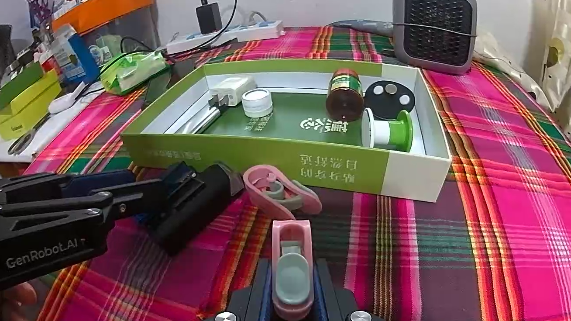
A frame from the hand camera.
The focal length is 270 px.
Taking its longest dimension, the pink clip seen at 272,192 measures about 4.3 centimetres.
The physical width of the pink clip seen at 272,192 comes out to 2.4 centimetres.
